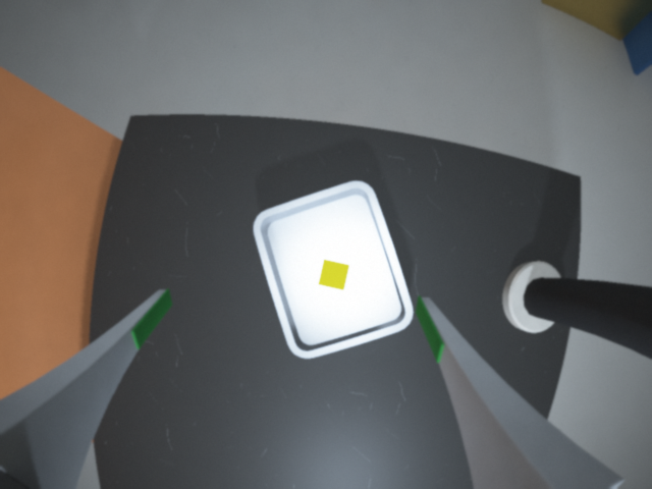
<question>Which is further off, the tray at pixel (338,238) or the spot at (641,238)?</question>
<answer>spot at (641,238)</answer>
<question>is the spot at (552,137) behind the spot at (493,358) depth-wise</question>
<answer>Yes.</answer>
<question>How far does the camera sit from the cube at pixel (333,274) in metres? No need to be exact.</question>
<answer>0.35</answer>
